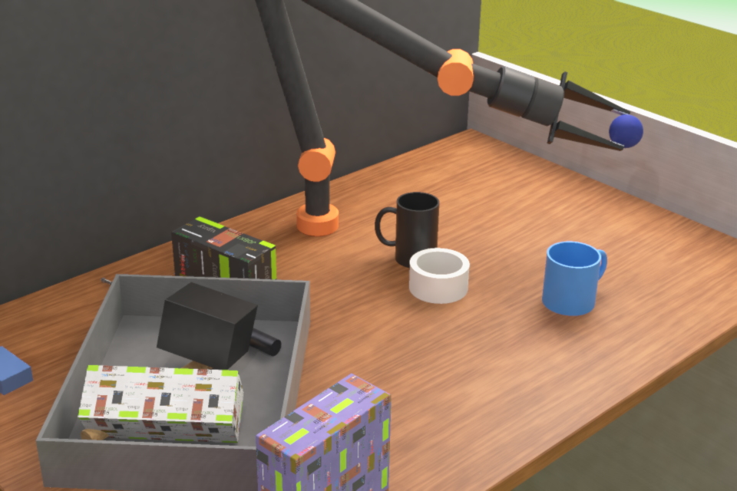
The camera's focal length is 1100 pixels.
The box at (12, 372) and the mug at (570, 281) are 84 centimetres apart.
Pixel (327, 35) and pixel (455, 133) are 47 centimetres apart.
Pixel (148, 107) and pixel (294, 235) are 35 centimetres apart.
